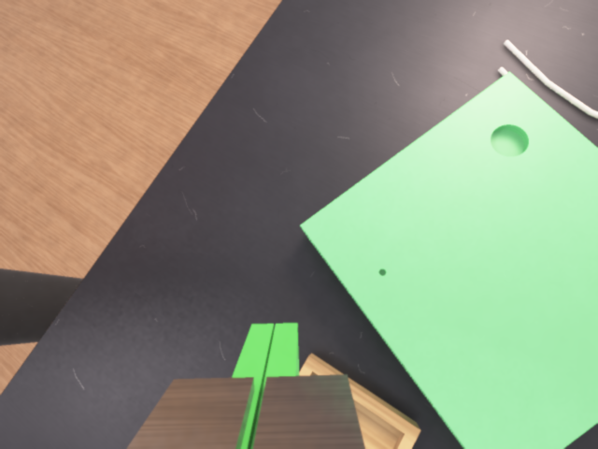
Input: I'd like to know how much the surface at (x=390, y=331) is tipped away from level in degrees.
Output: 0
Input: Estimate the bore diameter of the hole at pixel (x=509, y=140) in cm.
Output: 2
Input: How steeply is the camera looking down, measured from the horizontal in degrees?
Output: 73
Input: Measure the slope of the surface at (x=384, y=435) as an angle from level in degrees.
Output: 0
